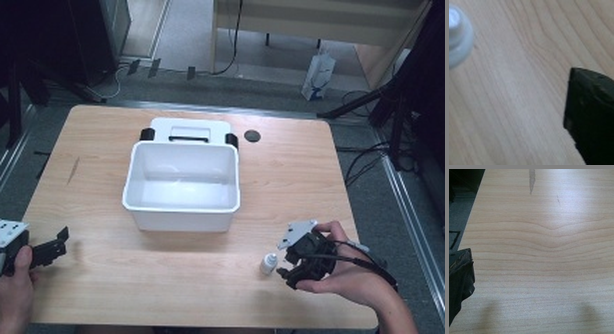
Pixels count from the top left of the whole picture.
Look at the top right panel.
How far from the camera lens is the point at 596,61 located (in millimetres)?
210

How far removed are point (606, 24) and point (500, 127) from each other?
0.101 meters

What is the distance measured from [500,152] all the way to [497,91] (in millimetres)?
39

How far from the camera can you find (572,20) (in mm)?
203

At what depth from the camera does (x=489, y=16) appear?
0.181 meters

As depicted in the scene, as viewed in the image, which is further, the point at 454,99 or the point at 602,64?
the point at 602,64

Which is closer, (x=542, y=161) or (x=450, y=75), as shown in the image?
(x=450, y=75)

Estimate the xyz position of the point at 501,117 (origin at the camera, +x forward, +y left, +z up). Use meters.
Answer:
(0.184, 0.019, -0.022)

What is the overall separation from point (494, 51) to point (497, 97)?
2.9cm

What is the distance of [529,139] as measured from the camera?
192mm

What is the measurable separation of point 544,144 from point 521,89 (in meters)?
0.038

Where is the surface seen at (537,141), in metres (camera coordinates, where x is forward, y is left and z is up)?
(0.194, -0.003, -0.038)

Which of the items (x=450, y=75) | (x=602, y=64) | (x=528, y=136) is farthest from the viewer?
(x=602, y=64)

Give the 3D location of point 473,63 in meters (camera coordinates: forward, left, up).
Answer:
(0.177, 0.036, 0.012)

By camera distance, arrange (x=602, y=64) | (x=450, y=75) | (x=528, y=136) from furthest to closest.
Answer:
(x=602, y=64) > (x=528, y=136) > (x=450, y=75)

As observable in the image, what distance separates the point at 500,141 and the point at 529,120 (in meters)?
0.023

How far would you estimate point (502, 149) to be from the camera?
0.606 ft

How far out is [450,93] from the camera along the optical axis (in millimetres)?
171

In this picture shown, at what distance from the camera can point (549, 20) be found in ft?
0.645

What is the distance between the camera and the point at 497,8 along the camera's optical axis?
0.183 metres

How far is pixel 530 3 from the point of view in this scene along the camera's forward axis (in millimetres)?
192

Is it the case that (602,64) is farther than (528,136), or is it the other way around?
(602,64)

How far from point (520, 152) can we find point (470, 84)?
0.176ft
